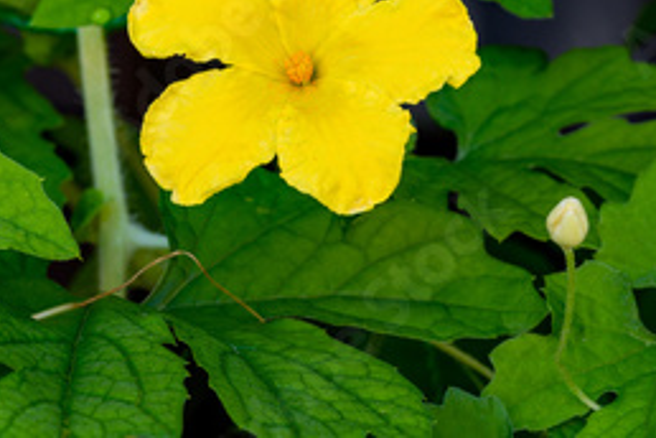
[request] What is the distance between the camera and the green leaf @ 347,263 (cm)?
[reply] 42.0 cm
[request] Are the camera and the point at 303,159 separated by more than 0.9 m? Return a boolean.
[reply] False
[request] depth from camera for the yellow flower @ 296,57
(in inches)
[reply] 15.7 in
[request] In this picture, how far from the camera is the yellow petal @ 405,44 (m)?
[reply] 0.390 m
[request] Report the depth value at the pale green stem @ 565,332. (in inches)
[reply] 15.5 in
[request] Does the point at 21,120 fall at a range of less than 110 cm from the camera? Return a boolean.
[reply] True
